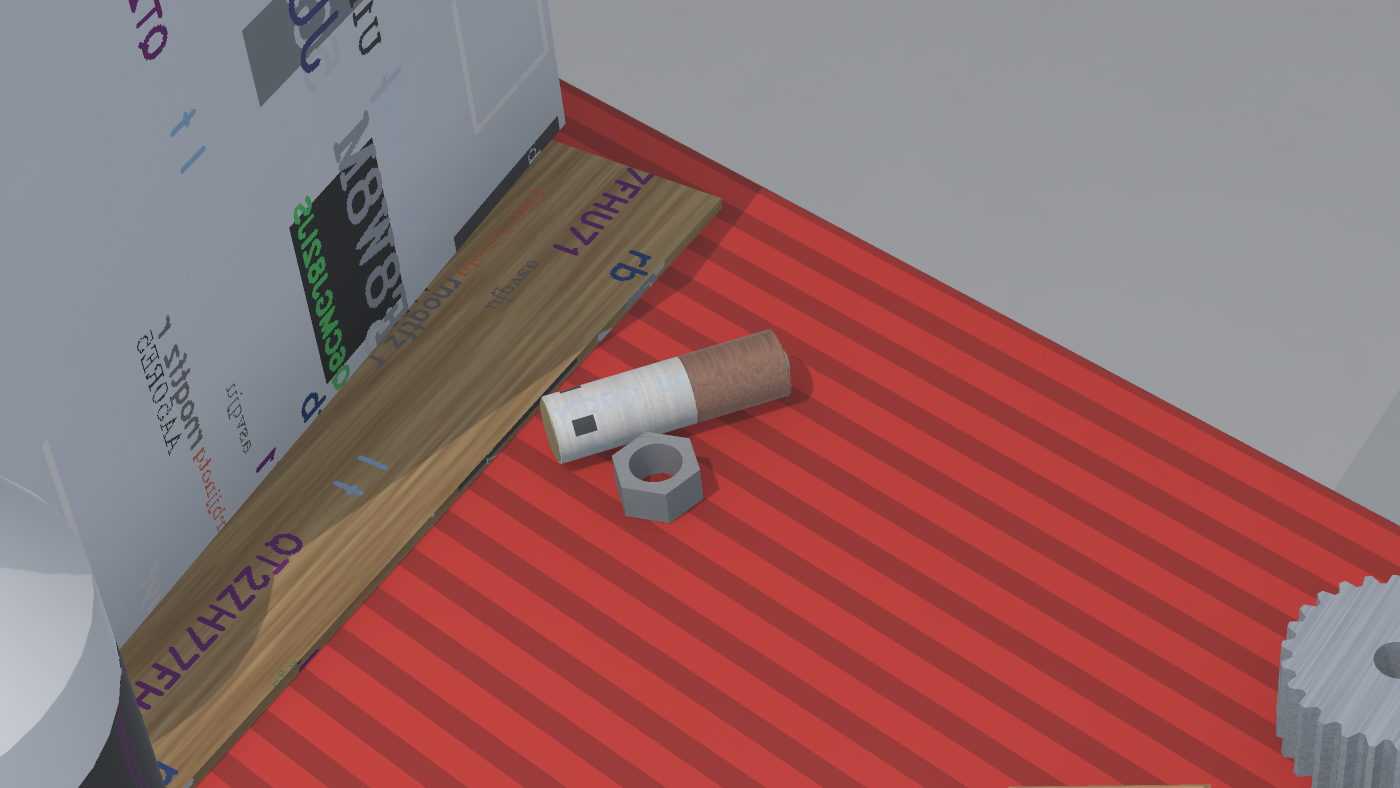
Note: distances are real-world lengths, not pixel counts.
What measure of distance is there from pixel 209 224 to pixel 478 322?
0.088 m

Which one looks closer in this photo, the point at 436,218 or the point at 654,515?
the point at 654,515

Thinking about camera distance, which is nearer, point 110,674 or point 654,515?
point 110,674

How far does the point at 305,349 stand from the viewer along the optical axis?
597mm

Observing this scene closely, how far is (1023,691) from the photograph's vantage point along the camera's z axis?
54.4cm

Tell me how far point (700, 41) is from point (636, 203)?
131.5cm

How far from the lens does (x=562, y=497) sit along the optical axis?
1.937 ft

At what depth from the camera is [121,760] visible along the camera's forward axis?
420 mm

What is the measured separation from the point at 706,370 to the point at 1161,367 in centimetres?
112.8

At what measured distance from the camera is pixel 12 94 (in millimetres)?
490

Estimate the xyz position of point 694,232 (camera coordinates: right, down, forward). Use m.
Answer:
(-0.001, -0.036, 0.644)

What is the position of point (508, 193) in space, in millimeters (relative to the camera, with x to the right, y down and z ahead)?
(-43, -45, 657)

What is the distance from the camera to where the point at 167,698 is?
55.7 cm

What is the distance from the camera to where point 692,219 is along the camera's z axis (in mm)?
645

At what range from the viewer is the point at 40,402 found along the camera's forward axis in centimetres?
52.1

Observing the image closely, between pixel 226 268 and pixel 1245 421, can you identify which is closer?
pixel 226 268

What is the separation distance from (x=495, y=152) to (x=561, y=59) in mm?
1316

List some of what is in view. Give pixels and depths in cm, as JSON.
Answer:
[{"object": "battery", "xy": [665, 395], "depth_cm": 59.1}]
